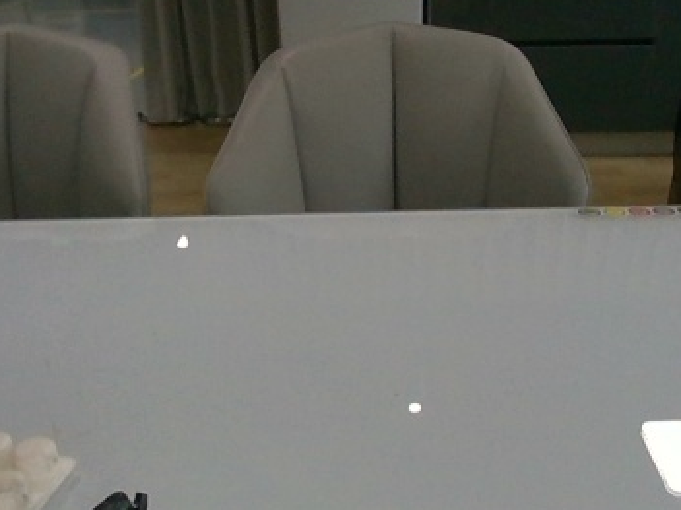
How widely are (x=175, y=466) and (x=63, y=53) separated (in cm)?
70.4

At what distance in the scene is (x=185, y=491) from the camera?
480 mm

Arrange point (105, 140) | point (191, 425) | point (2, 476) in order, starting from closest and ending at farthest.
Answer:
1. point (2, 476)
2. point (191, 425)
3. point (105, 140)

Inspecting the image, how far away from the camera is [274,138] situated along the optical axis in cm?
98.9

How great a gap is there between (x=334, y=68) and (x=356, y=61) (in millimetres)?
30

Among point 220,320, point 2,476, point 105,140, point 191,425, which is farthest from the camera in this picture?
point 105,140

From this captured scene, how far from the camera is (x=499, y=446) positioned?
513 millimetres

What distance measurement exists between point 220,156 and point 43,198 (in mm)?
252

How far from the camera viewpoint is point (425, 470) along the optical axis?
0.49 meters

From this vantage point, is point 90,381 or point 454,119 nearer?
point 90,381

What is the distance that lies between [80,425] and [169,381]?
0.08 meters

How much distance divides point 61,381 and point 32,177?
1.673ft

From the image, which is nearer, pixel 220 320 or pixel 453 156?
pixel 220 320

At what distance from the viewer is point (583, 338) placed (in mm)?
641

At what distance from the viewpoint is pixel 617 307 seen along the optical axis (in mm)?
689

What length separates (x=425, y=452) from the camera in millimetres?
511

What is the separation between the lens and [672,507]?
1.489 feet

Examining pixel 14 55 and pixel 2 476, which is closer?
pixel 2 476

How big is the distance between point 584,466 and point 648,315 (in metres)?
0.23

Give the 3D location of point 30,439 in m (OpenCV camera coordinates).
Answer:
(-0.198, 0.118, 0.489)

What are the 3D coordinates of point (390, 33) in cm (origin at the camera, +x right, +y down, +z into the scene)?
(6.7, -28.7, 103.8)

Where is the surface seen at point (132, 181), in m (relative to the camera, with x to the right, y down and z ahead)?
(-0.253, -0.088, 0.961)

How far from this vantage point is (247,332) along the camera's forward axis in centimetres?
66.5
